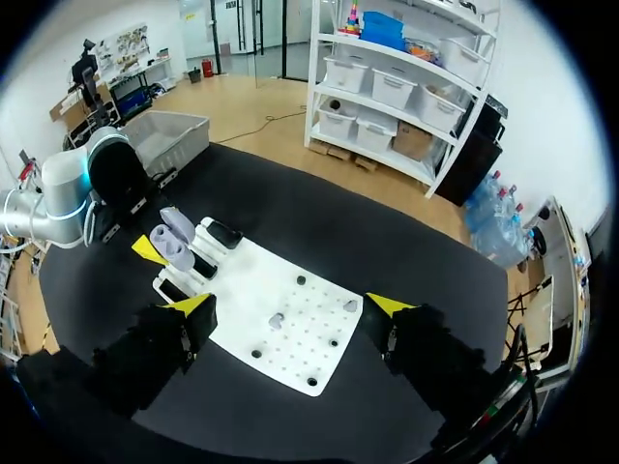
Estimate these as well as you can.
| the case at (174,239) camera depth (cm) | 16.0 |
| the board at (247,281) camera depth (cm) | 28.0 |
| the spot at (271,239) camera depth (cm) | 33.0 |
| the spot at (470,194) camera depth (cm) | 125.3 |
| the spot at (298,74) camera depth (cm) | 275.2 |
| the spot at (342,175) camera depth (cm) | 151.5 |
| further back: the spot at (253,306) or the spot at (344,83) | spot at (344,83) |
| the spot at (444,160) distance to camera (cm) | 121.5 |
